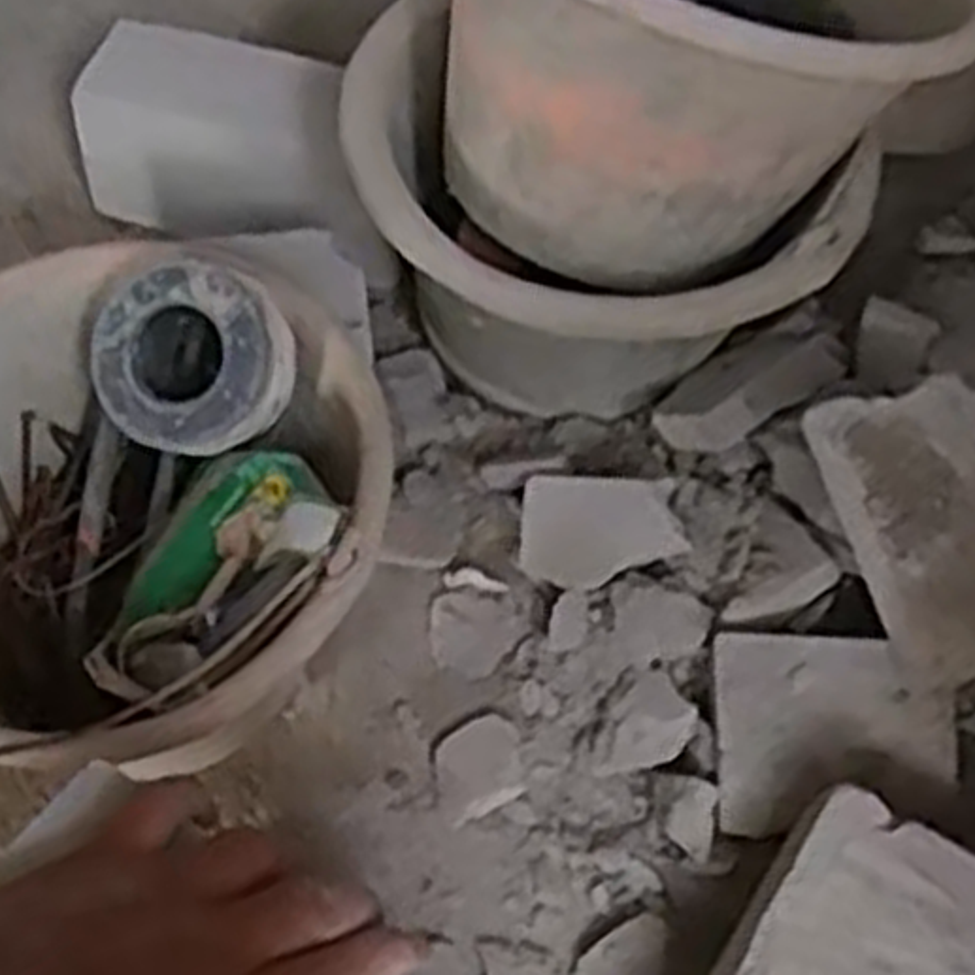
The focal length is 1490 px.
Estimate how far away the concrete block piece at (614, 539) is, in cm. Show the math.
Endpoints: (518, 546), (690, 545)
Actual span ≈ 8.6 cm
Apparent span = √((690 − 518)² + (546 − 545)²) = 172 px
Depth = focal length × actual span ÷ apparent span = 1490 × 8.6 ÷ 172 = 74.5 cm
